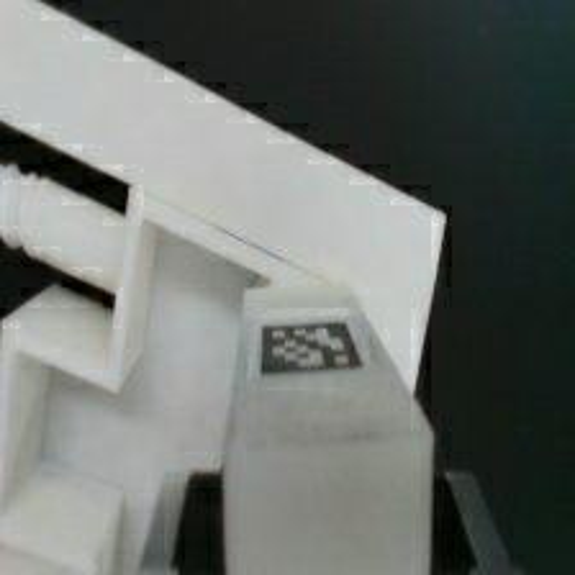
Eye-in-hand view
Of the two, point [132, 70] and point [460, 399], the farther is point [460, 399].
Of the two, point [214, 424] and point [291, 324], the farther is point [214, 424].
Of the two, point [39, 542] and point [499, 116], the farther is point [499, 116].
In this image, the depth of point [219, 55] is roughly 142 mm.
